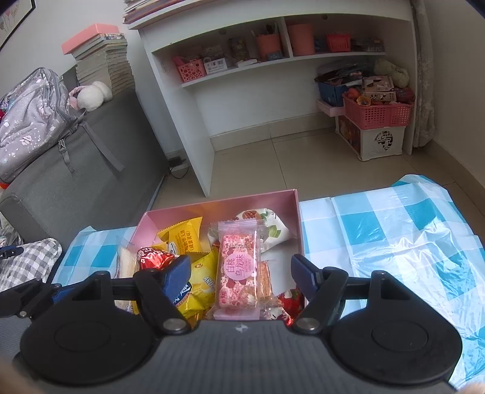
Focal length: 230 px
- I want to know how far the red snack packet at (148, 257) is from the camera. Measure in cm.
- Somewhere near 23.6 centimetres.
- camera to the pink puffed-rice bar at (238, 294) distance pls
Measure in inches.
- 7.1 inches, roughly.
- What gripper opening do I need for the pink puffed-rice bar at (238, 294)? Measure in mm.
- About 33 millimetres, judging by the image.
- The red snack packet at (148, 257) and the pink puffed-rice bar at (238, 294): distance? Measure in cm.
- ~11.7 centimetres
